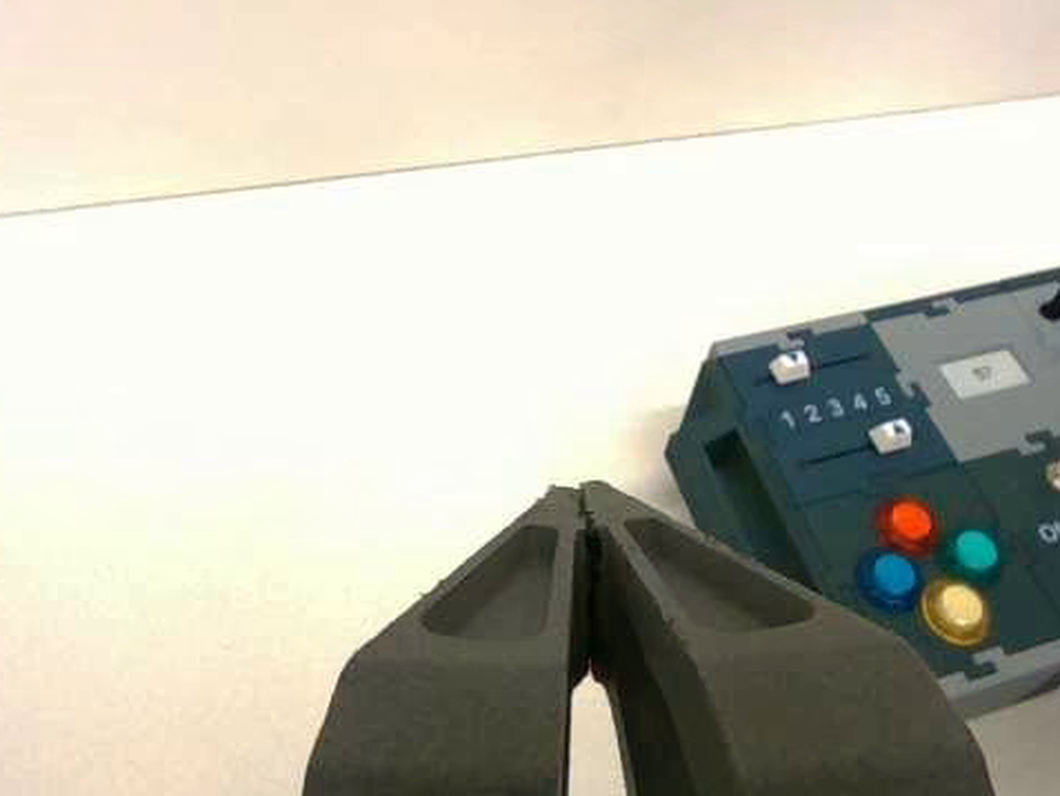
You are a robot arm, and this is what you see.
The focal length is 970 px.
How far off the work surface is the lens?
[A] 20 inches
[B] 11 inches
A
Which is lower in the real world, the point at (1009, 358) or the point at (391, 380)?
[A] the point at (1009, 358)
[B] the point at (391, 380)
B
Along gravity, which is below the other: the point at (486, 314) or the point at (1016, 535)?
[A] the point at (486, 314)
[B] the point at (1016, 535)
A
